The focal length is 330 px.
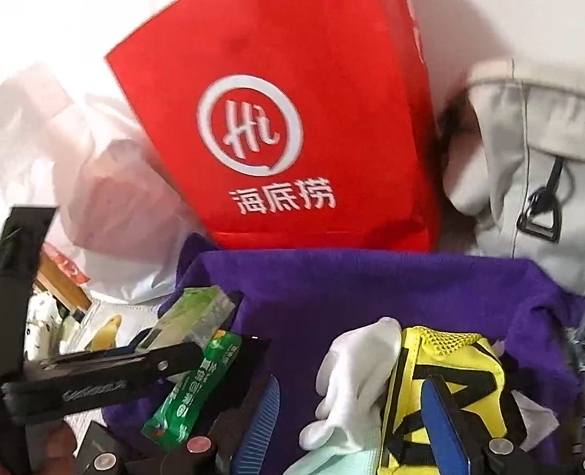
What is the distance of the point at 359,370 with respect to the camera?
0.16 meters

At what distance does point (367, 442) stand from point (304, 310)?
142 mm

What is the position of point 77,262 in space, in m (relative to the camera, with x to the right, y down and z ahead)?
(-0.244, 0.015, 0.315)

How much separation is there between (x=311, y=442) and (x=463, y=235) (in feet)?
0.76

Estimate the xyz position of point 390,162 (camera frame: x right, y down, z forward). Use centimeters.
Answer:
(6.5, -5.2, 21.5)

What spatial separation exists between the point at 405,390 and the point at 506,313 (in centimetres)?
9.6

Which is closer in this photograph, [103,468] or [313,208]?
[103,468]

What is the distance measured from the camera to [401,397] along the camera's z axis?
0.17 m

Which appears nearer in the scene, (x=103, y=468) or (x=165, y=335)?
(x=103, y=468)

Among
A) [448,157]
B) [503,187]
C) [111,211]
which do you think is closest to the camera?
[503,187]

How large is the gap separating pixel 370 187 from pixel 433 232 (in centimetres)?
7.6

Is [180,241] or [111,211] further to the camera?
[180,241]

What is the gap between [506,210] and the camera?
20.6cm

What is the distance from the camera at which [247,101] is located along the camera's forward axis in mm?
220

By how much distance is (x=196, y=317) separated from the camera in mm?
222

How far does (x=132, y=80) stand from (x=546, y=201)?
1.094 ft

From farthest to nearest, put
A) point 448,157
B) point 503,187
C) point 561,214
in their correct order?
1. point 448,157
2. point 503,187
3. point 561,214

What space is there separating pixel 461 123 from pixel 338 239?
145mm

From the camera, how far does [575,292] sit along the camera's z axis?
18.2 centimetres

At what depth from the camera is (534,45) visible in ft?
0.66

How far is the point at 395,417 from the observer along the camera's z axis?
160 millimetres

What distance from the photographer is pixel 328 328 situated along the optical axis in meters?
0.26

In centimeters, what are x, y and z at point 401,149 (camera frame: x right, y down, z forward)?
(6.9, -6.0, 20.6)
